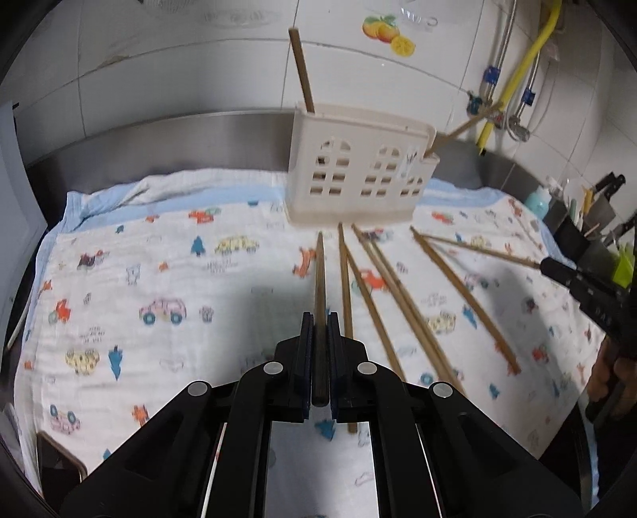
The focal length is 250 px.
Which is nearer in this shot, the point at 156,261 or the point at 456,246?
the point at 156,261

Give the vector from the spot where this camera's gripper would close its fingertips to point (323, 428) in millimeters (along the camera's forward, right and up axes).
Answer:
(26, 2, -97)

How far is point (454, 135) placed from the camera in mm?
238

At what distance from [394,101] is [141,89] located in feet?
1.324

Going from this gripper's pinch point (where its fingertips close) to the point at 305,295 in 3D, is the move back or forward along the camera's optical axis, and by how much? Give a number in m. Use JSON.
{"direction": "forward", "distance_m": 0.109}

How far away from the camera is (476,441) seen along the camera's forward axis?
1.73 inches

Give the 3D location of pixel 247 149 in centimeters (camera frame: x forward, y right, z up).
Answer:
(32.3, -10.7, 15.7)

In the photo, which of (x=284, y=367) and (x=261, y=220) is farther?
(x=261, y=220)

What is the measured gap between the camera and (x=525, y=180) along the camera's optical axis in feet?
1.556

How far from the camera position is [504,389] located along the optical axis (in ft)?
0.616

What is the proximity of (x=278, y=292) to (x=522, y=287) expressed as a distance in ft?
1.272

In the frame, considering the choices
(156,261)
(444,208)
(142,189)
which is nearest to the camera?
(156,261)

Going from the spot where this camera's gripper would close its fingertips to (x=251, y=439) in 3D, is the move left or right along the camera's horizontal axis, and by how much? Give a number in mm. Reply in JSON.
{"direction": "left", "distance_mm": 18}

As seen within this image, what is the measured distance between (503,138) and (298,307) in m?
0.655

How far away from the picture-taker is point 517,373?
20.1cm

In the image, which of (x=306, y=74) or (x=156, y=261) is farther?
(x=156, y=261)

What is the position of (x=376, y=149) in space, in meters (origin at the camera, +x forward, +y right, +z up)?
(0.243, 0.060, 0.117)

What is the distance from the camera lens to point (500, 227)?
423 millimetres

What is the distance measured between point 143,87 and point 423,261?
0.463m

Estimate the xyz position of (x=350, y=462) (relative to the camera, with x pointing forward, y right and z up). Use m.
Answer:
(0.138, 0.023, -0.157)

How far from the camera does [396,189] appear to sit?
0.299m

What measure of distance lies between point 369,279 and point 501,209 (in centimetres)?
45.9

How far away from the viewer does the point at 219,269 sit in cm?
24.0

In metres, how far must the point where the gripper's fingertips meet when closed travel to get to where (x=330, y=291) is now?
0.117

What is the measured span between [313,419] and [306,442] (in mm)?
20

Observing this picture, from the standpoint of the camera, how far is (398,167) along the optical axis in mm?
271

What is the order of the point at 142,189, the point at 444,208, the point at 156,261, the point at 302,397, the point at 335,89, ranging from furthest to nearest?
the point at 444,208
the point at 335,89
the point at 142,189
the point at 156,261
the point at 302,397
